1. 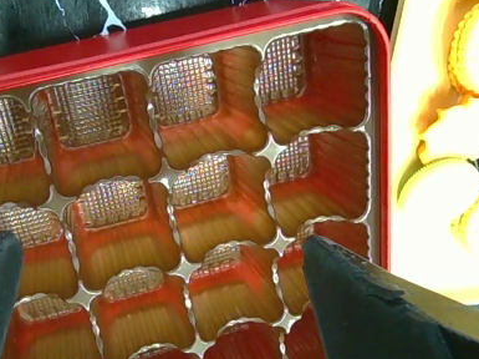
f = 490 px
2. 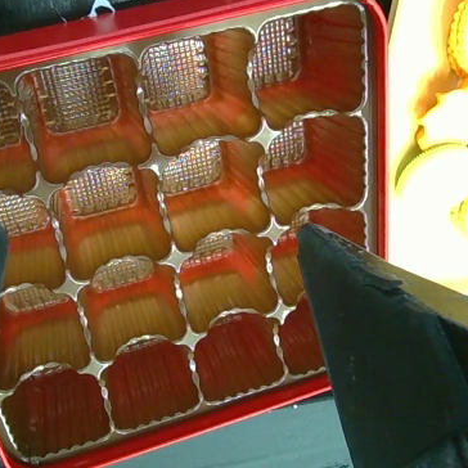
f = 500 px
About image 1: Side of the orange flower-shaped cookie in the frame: right.
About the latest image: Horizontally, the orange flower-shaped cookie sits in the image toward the right.
